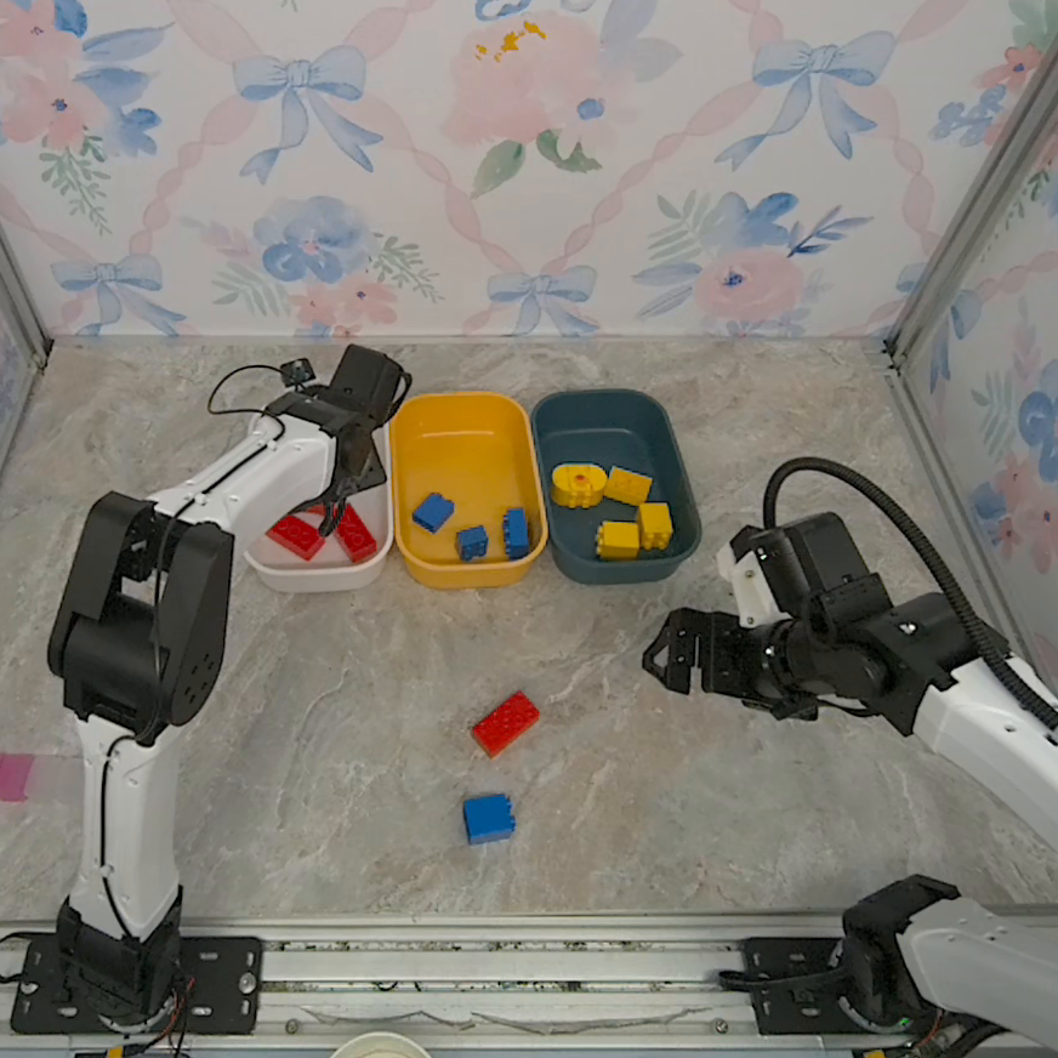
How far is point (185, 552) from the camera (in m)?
0.542
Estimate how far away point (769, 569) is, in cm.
66.2
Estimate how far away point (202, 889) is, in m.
0.806
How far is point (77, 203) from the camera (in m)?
1.099
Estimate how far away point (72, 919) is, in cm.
65.0
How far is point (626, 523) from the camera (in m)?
1.014
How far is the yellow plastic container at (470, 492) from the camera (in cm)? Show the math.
Edges: (470, 392), (470, 592)
True size: about 23.8 cm
Apparent size = 592 - 392 = 200 px
Focal length: about 910 px
Distance from the camera = focal length * true size / apparent size = 910 * 23.8 / 200 = 108.3 cm
